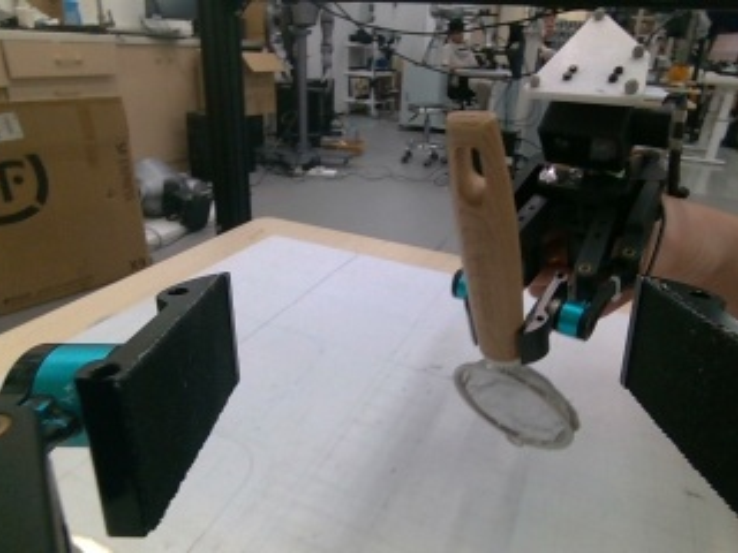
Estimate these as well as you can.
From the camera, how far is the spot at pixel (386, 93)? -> 531.6 centimetres
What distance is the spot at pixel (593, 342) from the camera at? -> 47.1 centimetres
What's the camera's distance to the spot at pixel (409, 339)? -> 45.9 centimetres
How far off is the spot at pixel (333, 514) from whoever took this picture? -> 28.8 centimetres
